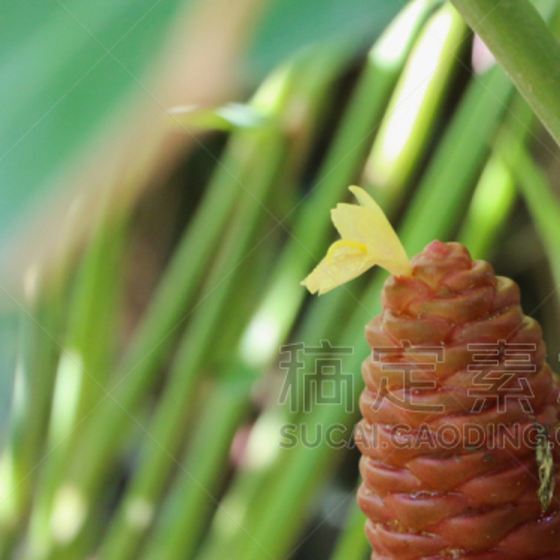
Tell me the distance between the camera and the red ginger cone at x=478, y=506. -> 37.5 centimeters.
